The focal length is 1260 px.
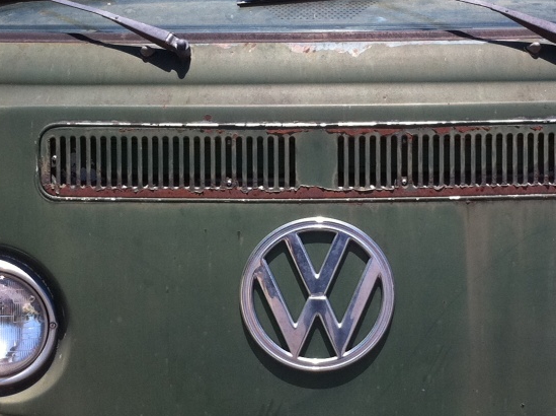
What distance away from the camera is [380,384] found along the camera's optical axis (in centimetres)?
260

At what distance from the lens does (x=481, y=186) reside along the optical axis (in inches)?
101

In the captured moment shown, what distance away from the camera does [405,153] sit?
2.56 meters

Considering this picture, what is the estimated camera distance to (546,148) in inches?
101

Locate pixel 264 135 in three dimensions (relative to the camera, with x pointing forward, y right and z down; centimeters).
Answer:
(255, -3, -15)

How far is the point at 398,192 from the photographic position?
2.54 m

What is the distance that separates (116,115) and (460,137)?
0.70m

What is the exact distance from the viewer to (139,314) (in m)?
2.61

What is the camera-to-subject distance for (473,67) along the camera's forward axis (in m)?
2.61

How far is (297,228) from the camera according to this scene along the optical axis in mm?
2534

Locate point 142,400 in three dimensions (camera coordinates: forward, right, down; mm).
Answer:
(2631, -281, 398)

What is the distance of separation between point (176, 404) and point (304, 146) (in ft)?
1.95

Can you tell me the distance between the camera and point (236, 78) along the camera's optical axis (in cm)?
260

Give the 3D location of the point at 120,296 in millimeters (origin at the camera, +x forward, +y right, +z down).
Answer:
(2601, -325, 182)

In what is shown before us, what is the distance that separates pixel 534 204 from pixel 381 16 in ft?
1.84

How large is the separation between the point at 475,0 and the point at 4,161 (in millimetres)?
1111

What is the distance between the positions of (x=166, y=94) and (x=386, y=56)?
1.52 feet

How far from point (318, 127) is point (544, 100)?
472 mm
